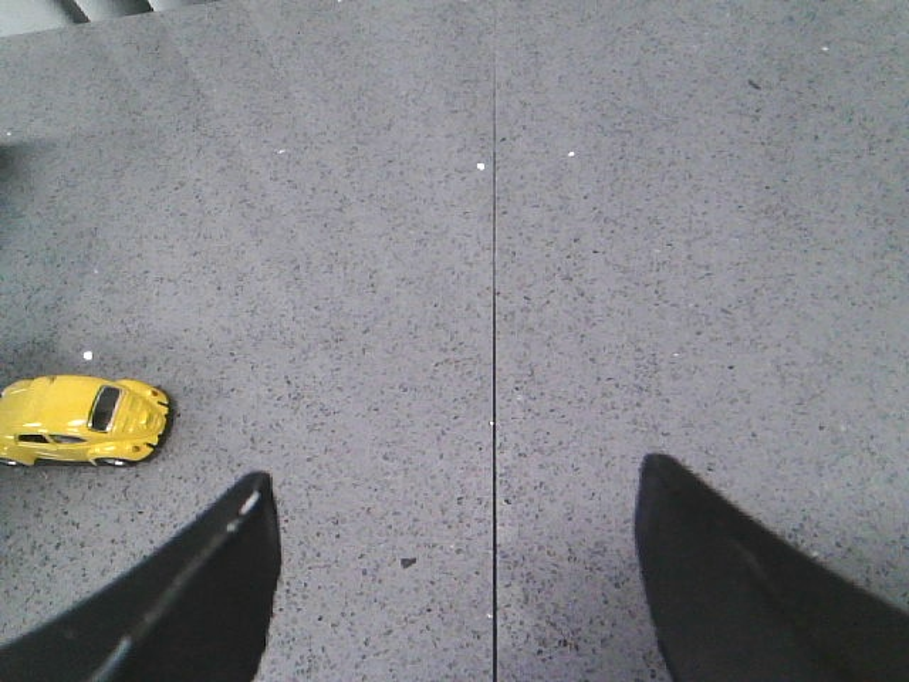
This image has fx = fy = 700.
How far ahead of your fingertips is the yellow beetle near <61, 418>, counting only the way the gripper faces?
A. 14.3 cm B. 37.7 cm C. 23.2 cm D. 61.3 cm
C
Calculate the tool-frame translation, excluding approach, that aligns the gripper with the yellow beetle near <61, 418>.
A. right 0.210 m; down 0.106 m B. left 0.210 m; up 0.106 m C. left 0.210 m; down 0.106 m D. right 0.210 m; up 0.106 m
C
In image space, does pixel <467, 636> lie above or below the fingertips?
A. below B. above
A
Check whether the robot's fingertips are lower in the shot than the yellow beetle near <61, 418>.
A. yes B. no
A
